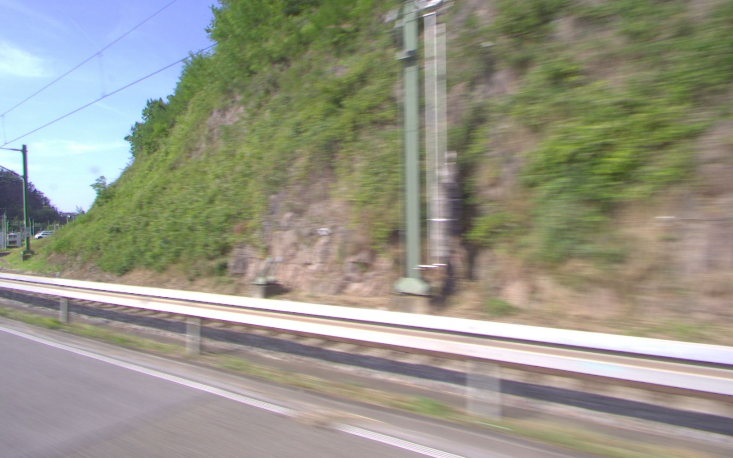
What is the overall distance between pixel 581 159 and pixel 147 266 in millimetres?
16160

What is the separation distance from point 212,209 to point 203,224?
66 centimetres

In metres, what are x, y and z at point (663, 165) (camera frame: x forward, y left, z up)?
(8.40, -5.65, 1.16)

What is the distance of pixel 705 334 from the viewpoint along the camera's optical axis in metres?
7.20

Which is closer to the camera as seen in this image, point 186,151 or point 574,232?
point 574,232

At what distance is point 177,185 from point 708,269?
67.1 ft

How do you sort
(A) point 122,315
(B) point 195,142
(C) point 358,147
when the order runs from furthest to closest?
(B) point 195,142 → (C) point 358,147 → (A) point 122,315

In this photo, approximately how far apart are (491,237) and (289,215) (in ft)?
21.3

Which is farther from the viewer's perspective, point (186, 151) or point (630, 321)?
point (186, 151)

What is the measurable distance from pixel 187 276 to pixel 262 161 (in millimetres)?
5063

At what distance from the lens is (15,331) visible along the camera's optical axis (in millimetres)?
7539

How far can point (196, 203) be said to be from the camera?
18166 mm

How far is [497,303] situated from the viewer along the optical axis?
30.6ft

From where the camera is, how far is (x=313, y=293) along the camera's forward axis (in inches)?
482

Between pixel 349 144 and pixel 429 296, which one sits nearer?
pixel 429 296

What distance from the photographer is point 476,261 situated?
1025cm

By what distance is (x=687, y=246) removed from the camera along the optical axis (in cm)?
799

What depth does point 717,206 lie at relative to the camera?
313 inches

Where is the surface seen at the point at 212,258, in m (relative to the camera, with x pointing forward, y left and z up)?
(16.01, 5.60, -1.05)

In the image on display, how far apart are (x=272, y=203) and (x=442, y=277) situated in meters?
6.90

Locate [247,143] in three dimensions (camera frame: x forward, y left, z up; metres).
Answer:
(18.98, 5.11, 3.53)

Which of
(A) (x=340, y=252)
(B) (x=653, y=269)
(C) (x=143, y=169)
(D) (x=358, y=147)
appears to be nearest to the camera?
(B) (x=653, y=269)

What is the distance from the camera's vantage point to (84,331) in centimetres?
719
